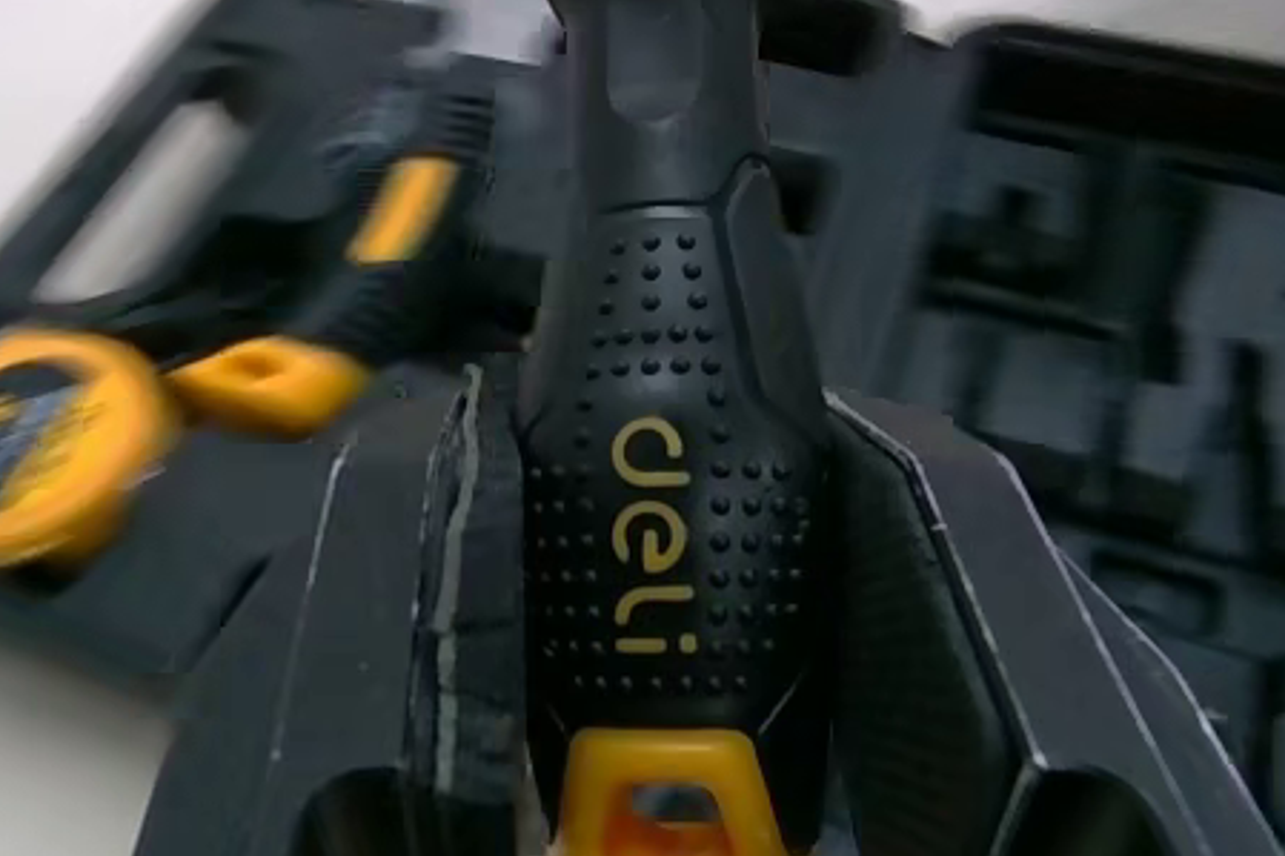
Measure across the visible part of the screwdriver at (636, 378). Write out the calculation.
Real size ≈ 2.1 cm
Edge pixels: (526, 383), (817, 372)
Size in the image = √((817 - 526)² + (383 - 372)²) = 291 px
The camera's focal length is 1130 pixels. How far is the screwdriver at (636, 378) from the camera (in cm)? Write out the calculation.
Depth = focal length · real size / size in the image = 1130 · 2.1 / 291 = 8.2 cm
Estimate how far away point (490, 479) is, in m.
0.07
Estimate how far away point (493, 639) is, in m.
0.06
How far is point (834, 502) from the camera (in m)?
0.08
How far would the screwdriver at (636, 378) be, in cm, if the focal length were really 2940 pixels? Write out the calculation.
Depth = focal length · real size / size in the image = 2940 · 2.1 / 291 = 21.2 cm
